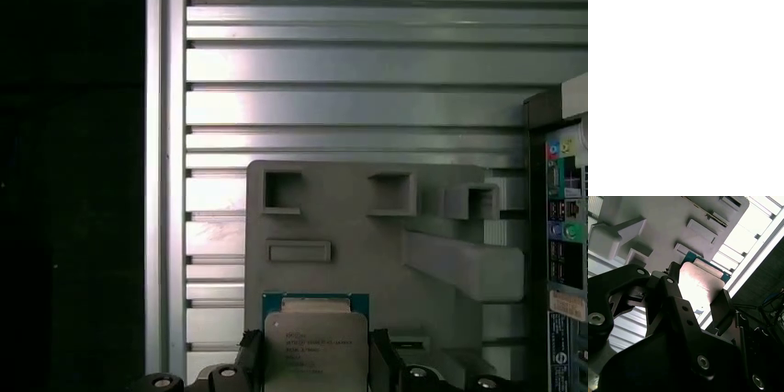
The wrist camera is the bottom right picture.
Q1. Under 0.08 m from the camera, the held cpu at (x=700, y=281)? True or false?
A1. False

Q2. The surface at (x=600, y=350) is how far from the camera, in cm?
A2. 6.5 cm

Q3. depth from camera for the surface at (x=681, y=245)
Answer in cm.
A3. 29.6 cm

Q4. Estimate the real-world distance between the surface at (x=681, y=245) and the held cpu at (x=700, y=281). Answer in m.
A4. 0.170 m

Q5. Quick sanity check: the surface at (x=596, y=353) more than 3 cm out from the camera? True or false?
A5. True

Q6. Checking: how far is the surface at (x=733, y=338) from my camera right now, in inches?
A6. 4.0 in

